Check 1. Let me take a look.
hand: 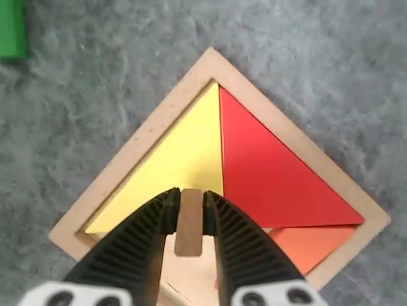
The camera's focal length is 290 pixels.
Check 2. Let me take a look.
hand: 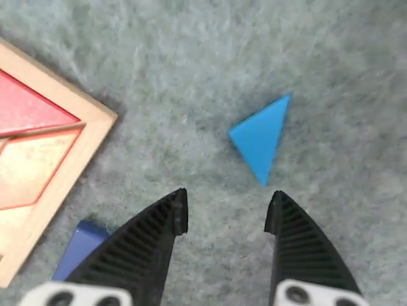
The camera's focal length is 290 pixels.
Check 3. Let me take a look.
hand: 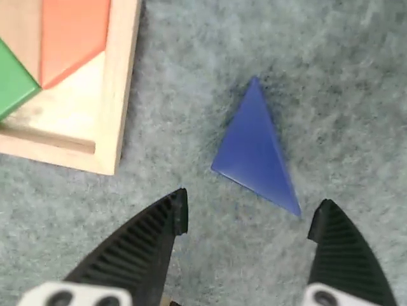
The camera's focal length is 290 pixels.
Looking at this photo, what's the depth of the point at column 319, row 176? Around 15.2 centimetres
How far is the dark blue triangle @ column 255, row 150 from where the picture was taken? Around 13.0 centimetres
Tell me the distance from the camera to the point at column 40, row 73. Around 12.3 centimetres
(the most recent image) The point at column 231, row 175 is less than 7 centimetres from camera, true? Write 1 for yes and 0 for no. 0
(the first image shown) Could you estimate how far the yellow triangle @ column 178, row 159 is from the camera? Around 13.7 centimetres
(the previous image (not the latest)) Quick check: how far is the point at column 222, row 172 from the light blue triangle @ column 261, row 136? Around 3.0 centimetres
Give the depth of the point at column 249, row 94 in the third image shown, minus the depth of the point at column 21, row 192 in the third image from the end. -2.1 centimetres
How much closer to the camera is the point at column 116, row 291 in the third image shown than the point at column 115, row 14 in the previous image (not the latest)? 5.6 centimetres
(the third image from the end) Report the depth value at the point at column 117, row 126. Around 14.2 centimetres
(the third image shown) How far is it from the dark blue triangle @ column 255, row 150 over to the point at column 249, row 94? Around 2.5 centimetres
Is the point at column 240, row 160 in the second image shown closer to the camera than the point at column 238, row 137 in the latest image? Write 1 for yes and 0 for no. 0
